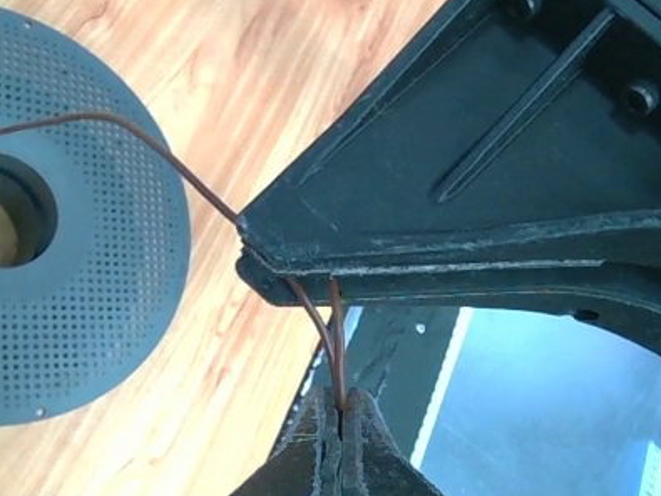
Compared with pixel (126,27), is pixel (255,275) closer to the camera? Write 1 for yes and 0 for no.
1
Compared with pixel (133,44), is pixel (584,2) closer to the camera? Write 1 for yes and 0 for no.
1
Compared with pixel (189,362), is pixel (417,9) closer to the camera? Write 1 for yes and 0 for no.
0
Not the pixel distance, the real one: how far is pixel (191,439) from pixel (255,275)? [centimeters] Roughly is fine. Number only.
33
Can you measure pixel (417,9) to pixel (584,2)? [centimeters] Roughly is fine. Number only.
57
